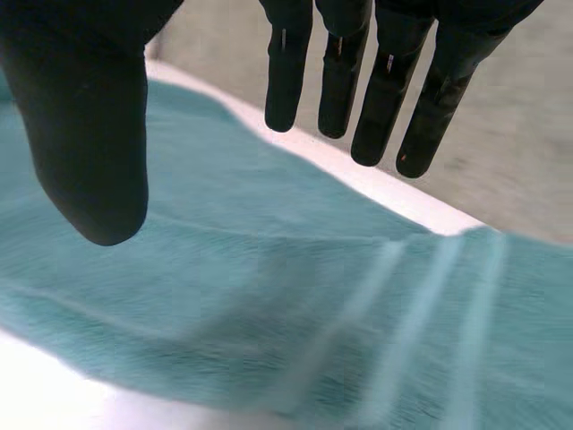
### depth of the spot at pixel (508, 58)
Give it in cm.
It's 54.1cm away.

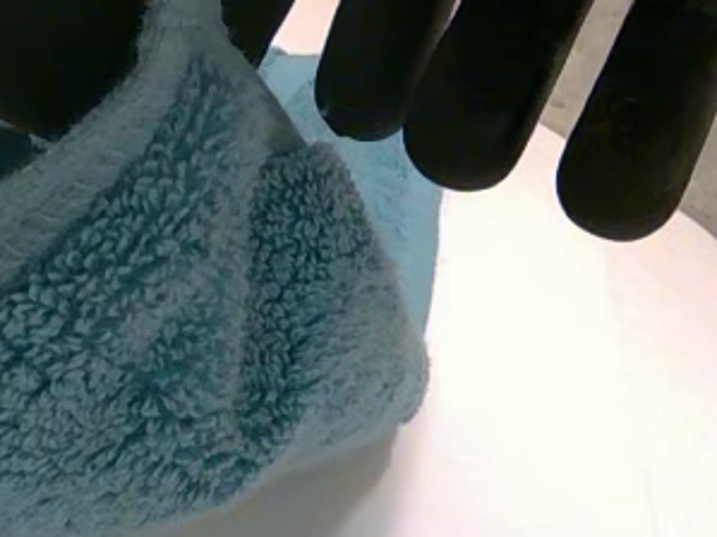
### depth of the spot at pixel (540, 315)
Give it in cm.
It's 38.5cm away.

